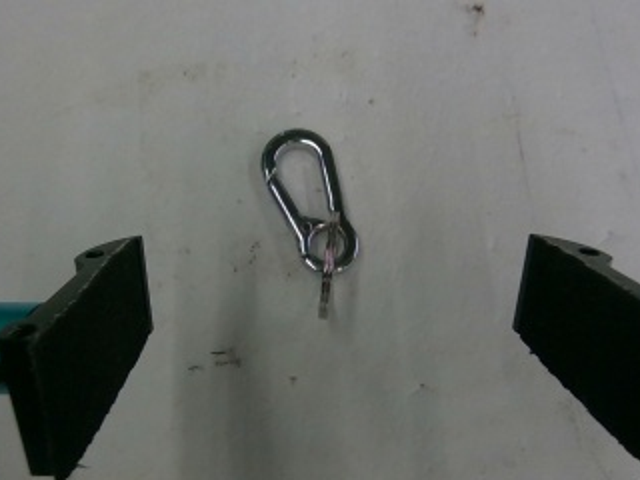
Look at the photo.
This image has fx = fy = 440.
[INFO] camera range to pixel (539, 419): 13 centimeters
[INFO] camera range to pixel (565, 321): 9 centimeters
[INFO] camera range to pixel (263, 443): 13 centimeters
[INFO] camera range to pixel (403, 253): 14 centimeters
